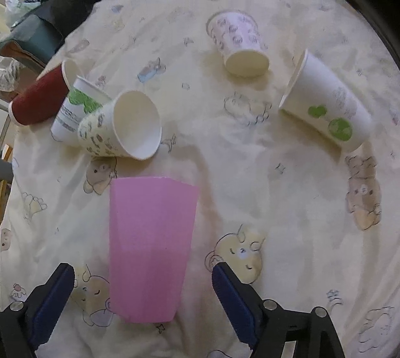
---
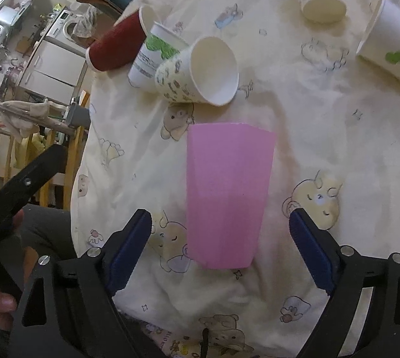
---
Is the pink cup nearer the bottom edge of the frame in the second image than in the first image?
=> no
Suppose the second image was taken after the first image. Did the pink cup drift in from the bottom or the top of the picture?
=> the bottom
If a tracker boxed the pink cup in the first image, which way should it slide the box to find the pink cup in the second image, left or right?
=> right
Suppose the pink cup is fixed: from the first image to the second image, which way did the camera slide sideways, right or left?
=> left
